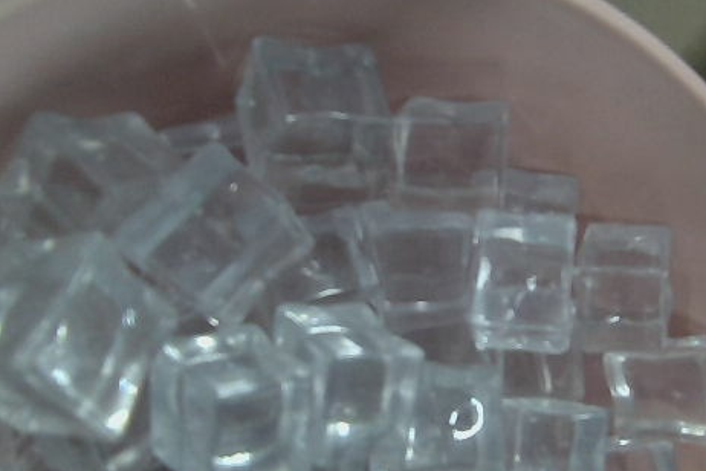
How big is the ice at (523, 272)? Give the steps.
Actual span: about 2.8 cm
Opposite edges: (520, 349), (527, 215)
Span in the image = sqrt((527 - 520)^2 + (349 - 215)^2) = 134 px
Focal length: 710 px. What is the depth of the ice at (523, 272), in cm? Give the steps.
Distance from the camera = focal length * actual span / span in the image = 710 * 2.8 / 134 = 14.8 cm
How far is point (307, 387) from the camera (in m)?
0.125
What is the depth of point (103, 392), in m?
0.109
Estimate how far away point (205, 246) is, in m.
0.124
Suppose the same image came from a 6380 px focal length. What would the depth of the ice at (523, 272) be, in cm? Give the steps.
Distance from the camera = focal length * actual span / span in the image = 6380 * 2.8 / 134 = 133.3 cm
